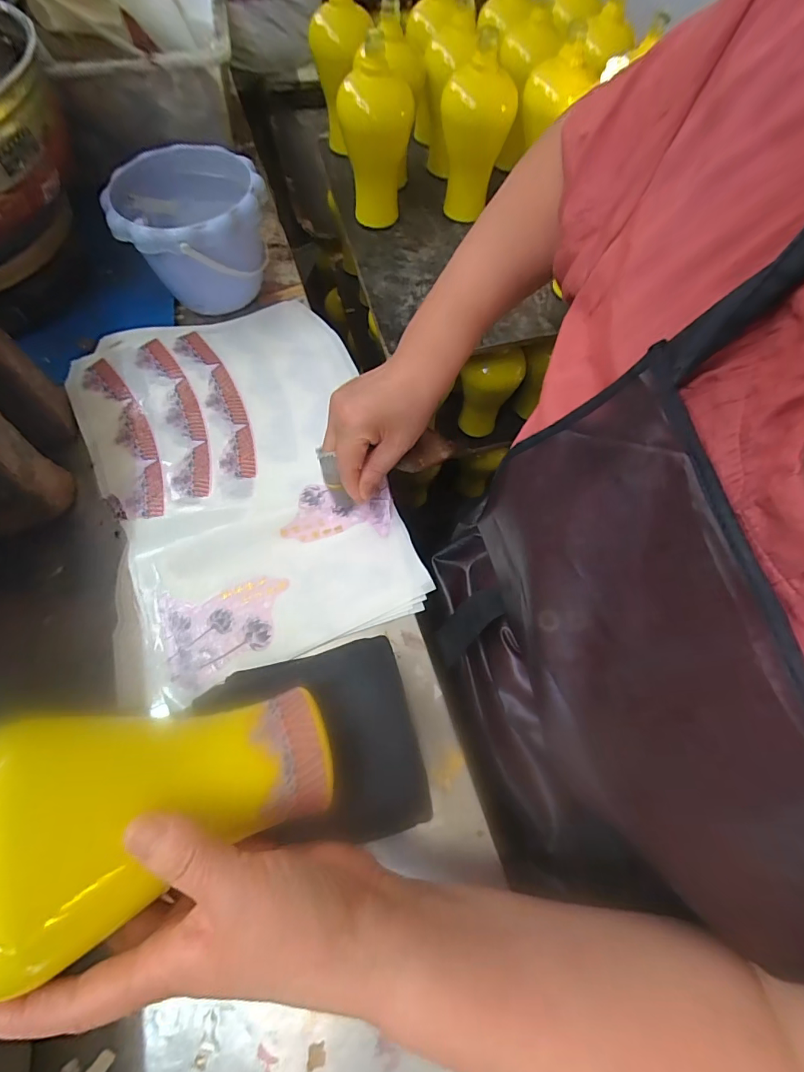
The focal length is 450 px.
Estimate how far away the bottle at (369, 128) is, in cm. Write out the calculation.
Opposite edges: (374, 28), (374, 229)
Real size ~ 30.2 cm
Size in pixels = 229 - 28 = 201 px
Distance from the camera = focal length * real size / size in pixels = 450 * 30.2 / 201 = 67.6 cm
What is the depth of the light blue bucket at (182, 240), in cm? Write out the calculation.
Opposite edges: (197, 145), (198, 315)
Real size ~ 19.1 cm
Size in pixels = sqrt((198 - 197)**2 + (315 - 145)**2) = 170 px
Distance from the camera = focal length * real size / size in pixels = 450 * 19.1 / 170 = 50.6 cm
